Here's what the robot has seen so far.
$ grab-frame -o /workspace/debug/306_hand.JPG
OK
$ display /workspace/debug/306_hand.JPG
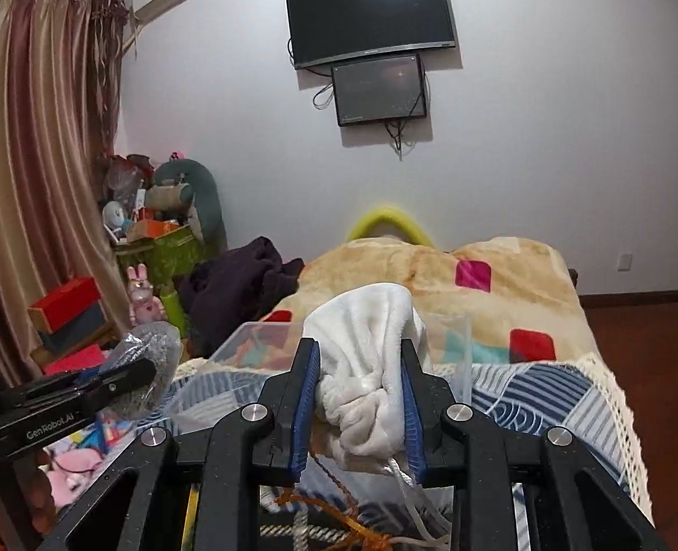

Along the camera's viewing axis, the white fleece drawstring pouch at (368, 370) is 11.6 centimetres out.
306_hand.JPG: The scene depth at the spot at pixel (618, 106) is 97.1 centimetres.
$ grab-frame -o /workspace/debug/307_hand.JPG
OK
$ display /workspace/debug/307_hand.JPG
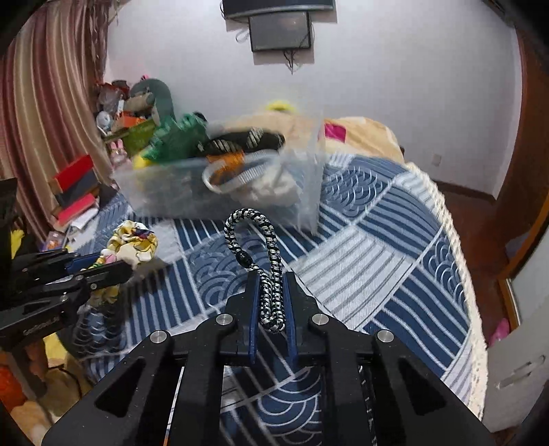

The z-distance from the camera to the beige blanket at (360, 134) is 63.2 centimetres.
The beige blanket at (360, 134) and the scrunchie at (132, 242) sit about 72.8 centimetres from each other.
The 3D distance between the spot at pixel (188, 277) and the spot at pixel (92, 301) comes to 9.4 centimetres.
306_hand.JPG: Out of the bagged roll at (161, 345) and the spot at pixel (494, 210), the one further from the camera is the spot at pixel (494, 210).
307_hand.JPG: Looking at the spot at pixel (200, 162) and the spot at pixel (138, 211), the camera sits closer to the spot at pixel (200, 162).
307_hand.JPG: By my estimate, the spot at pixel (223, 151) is 16.1 centimetres from the camera.
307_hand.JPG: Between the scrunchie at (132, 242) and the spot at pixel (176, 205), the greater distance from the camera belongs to the spot at pixel (176, 205).
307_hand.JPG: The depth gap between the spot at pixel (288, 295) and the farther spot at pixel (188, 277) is 7.8 centimetres.
